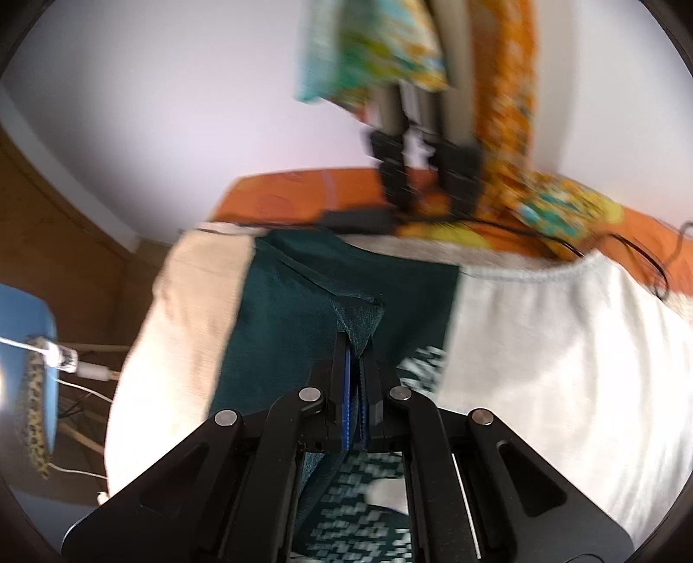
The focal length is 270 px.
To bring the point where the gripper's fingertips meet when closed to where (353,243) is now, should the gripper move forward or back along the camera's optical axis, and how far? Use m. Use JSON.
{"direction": "forward", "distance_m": 0.069}

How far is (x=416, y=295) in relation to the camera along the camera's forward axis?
15.9 cm

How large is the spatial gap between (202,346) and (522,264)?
0.833 feet

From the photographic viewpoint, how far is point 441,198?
0.198 m

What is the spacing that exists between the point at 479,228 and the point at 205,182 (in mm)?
415

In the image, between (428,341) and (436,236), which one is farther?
(436,236)

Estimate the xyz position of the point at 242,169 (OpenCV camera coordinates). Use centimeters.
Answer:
(-14.2, -14.4, 31.9)

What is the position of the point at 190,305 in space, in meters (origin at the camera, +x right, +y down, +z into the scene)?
(-0.155, 0.029, 0.228)

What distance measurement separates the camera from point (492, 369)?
128 mm

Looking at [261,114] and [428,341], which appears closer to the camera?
[428,341]

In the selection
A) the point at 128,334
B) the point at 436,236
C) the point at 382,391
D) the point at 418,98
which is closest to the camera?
the point at 382,391

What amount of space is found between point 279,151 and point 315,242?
143 millimetres

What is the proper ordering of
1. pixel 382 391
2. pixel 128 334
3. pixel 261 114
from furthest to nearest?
pixel 128 334 > pixel 261 114 > pixel 382 391

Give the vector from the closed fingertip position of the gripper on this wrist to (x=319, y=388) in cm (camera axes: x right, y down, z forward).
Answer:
(-1.0, 0.0, -4.7)

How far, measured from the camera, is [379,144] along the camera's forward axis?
149 mm

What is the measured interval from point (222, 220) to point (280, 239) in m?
0.128

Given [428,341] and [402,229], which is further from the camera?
[402,229]

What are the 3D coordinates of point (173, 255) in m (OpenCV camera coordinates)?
(-0.215, -0.025, 0.278)

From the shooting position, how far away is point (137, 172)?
43.4 centimetres

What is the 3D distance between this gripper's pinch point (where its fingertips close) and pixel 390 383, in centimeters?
4.9

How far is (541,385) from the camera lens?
0.367 feet

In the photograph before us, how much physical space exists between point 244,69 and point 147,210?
2.350 feet

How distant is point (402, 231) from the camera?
191 mm

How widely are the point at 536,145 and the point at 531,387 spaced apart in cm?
16.7

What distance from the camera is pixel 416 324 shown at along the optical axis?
150mm

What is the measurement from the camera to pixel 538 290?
0.450ft

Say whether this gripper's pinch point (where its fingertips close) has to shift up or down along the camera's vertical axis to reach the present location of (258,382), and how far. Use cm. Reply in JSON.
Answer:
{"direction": "down", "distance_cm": 3.2}
